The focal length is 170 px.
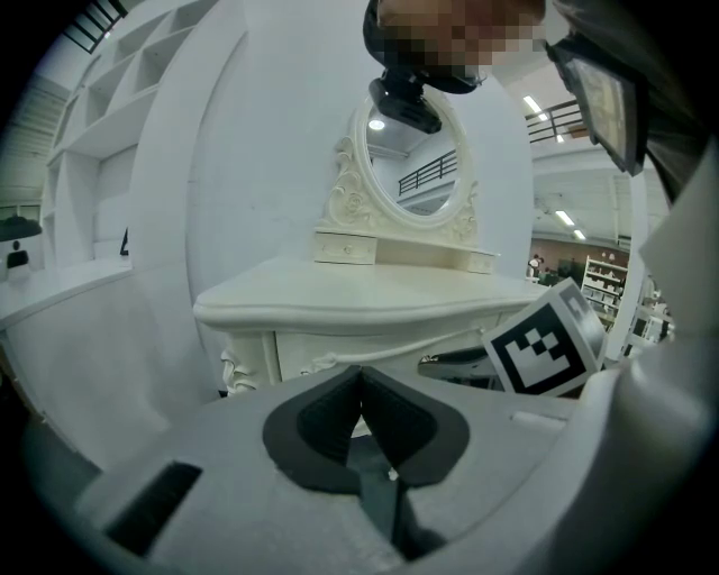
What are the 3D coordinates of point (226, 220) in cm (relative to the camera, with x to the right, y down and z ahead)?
(-45.0, -21.6, 46.7)

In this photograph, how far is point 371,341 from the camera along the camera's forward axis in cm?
19.0

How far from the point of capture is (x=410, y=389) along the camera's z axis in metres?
0.069

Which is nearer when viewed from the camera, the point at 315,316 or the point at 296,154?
the point at 315,316

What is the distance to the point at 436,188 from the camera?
2.089 feet

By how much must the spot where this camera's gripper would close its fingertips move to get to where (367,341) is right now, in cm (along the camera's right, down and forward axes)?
(0.1, 1.3, 7.9)

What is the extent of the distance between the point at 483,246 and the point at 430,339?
793 mm

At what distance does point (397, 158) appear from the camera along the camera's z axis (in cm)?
56.6

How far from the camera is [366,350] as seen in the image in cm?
19.1

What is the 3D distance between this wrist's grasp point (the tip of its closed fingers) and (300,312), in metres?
0.085

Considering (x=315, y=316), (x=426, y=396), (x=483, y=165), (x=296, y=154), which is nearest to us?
(x=426, y=396)

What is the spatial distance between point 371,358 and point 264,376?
5.61 inches

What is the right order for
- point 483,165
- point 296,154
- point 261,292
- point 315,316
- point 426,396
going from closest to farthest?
point 426,396 → point 315,316 → point 261,292 → point 296,154 → point 483,165

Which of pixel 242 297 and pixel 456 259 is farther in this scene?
pixel 456 259

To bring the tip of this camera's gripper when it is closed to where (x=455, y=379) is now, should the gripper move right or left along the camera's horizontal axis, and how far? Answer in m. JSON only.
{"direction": "right", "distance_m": 0.091}

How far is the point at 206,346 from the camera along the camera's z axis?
539 millimetres

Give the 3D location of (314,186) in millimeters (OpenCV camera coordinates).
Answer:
(-153, -326, 511)

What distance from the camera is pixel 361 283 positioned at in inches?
10.48

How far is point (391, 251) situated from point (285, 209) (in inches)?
14.66

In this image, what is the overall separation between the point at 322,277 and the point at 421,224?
48.9cm

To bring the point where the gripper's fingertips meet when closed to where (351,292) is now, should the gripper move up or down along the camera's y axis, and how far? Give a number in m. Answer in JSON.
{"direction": "up", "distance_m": 0.043}

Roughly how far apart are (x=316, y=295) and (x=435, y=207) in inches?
27.04

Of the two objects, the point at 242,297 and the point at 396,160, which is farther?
the point at 396,160

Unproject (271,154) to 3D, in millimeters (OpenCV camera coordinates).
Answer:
(-295, -435, 446)

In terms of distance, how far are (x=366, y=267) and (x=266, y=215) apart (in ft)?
1.253

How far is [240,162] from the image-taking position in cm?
42.6

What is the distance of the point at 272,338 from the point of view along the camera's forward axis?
183 mm
